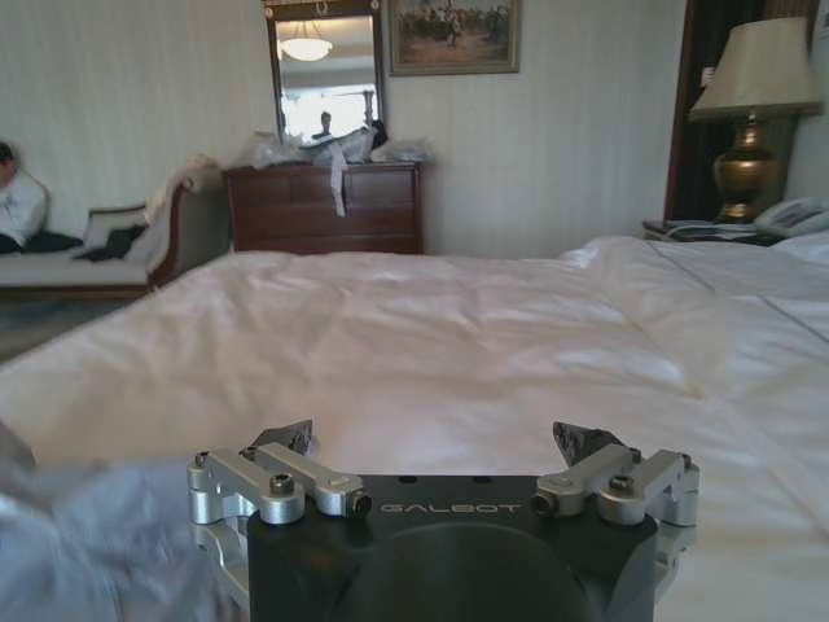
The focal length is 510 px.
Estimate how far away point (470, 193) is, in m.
3.410
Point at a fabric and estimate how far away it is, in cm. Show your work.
Pixel: (23, 195)
Edge pixels: (23, 172), (23, 245)
Size in the image = 245 - 172 = 73 px
Physical size ≈ 51.4 cm
Distance from the camera = focal length * physical size / size in the image = 510 * 51.4 / 73 = 359.1 cm
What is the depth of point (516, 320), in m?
0.952
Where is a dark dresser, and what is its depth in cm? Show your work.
Pixel: (280, 204)
Edge pixels: (231, 208), (420, 208)
Size in the image = 420 - 231 = 189 px
Physical size ≈ 114.1 cm
Distance from the camera = focal length * physical size / size in the image = 510 * 114.1 / 189 = 307.9 cm
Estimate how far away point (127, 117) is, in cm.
343.0
